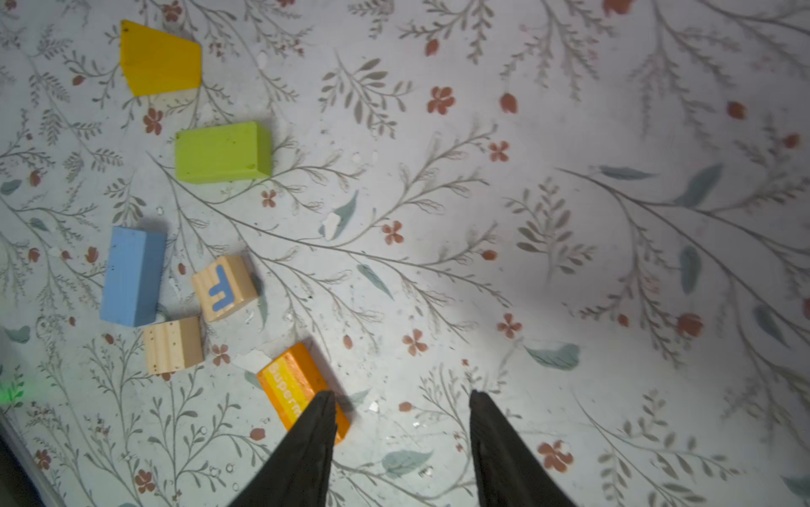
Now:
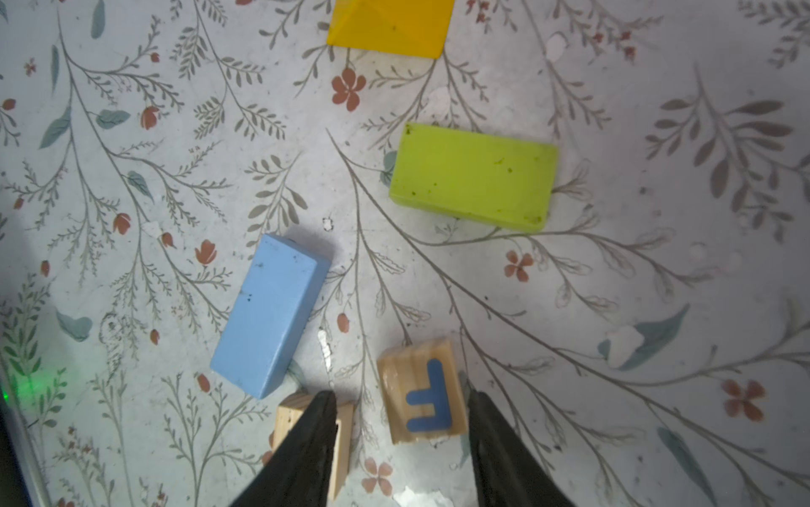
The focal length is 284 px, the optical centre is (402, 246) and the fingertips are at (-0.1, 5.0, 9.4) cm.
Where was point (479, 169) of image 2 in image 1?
[218, 147]
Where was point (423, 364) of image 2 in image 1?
[213, 270]
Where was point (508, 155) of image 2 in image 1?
[231, 133]
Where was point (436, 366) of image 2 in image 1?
[220, 269]
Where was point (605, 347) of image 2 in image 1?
[322, 230]
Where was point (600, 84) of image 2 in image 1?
[289, 75]
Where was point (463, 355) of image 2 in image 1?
[251, 263]
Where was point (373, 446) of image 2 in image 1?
[214, 337]
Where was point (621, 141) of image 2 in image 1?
[306, 106]
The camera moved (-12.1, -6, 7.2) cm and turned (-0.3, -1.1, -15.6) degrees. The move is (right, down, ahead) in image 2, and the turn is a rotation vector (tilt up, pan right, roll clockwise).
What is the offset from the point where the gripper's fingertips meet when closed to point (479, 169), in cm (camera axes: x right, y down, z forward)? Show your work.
Same point in image 1: (218, 147)
Lens distortion: small
With the camera's turn undone = (218, 147) rotated by (0.3, 1.1, 15.6) degrees = (258, 102)
Shift in x = 258 − 479 = -221 px
Pixels from centre = 258 − 402 = -144 px
Depth = (focal length × move right − pixels from centre × move ahead) ÷ shift = (284 × (-12.1) − (-144) × 7.2) ÷ (-221) = (-3436.4 − (-1036.8)) ÷ (-221) = -2399.6 ÷ (-221) = 10.9 cm
Right of the camera ≈ 2.9 cm
Down from the camera ≈ -2.8 cm
Offset = (right, down, depth) − fingertips = (2.9, -2.8, 10.9) − (-0.1, 5.0, 9.4) = (3.0, -7.8, 1.5) cm
Between the fingers? no
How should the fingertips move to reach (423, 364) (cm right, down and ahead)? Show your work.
Same point in image 1: (213, 270)
Lens distortion: small
With the camera's turn undone = (213, 270) rotated by (0.3, 1.1, 15.6) degrees = (221, 218)
Shift in x = 221 − 423 = -202 px
Pixels from centre = 221 − 402 = -181 px
Depth = (focal length × move right − pixels from centre × move ahead) ÷ shift = (284 × (-12.1) − (-181) × 7.2) ÷ (-202) = (-3436.4 − (-1303.2)) ÷ (-202) = -2133.2 ÷ (-202) = 10.6 cm
Right of the camera ≈ 0.8 cm
Down from the camera ≈ 4.1 cm
Offset = (right, down, depth) − fingertips = (0.8, 4.1, 10.6) − (-0.1, 5.0, 9.4) = (0.9, -0.9, 1.2) cm
Between the fingers? maybe
